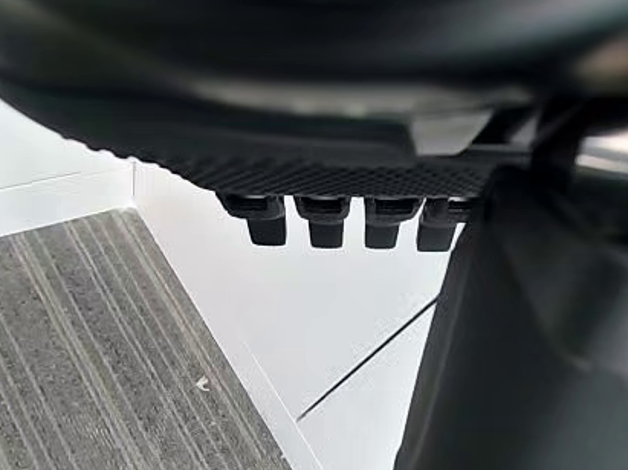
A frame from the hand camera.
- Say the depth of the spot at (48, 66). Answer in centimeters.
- about 6.6 centimeters
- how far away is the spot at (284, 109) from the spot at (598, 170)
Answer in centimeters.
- about 3.9 centimeters
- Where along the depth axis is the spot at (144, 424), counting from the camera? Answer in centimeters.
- about 57.3 centimeters
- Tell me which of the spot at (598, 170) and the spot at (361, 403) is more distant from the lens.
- the spot at (361, 403)
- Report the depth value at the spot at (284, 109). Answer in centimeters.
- about 6.5 centimeters
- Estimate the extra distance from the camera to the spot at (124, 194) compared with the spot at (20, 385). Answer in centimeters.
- about 16.5 centimeters
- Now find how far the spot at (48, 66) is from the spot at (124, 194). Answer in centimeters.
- about 69.9 centimeters
